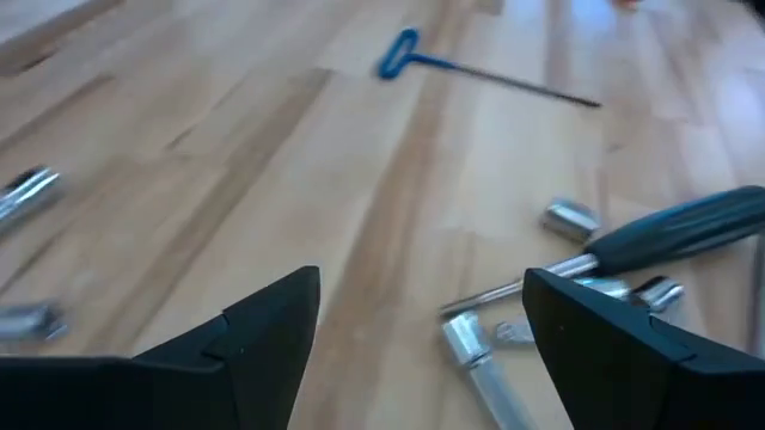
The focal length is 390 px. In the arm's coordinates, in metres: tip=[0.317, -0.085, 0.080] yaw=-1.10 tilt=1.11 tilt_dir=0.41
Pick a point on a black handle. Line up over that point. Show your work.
Black handle: pixel (708, 222)
Spot straight below the gripper: (390, 380)
Error right in the picture ≈ 0.160 m
Error up in the picture ≈ 0.072 m
Picture right, in the arm's axes = (cos(yaw), sin(yaw)) = (cos(-1.10), sin(-1.10)) = (0.454, -0.891)
Picture up, in the arm's axes = (-sin(yaw), cos(yaw)) = (0.891, 0.454)
Move = error right × picture right + error up × picture up = 0.160 × (0.454, -0.891) + 0.072 × (0.891, 0.454) = (0.137, -0.110) m
New position = tip + move = (0.317, -0.085) + (0.137, -0.110) = (0.454, -0.195) m
Distance to move = √(0.137² + (-0.110)²) = 0.176 m
Already lined up (within 0.02 m)? 0.176 ≥ 0.02, so no
